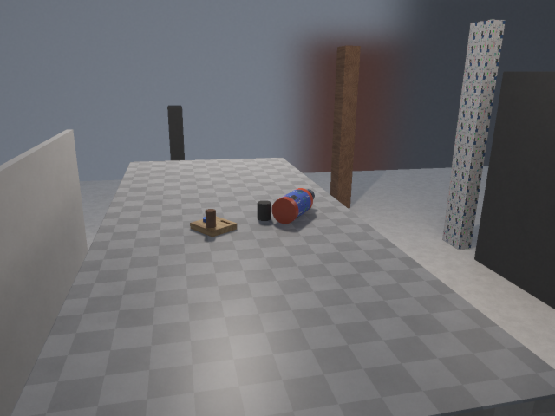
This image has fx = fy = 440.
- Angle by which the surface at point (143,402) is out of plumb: 90°
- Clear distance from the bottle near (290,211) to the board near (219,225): 8.4 cm
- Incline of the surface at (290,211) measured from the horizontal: 90°
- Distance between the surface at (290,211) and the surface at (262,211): 6.2 cm
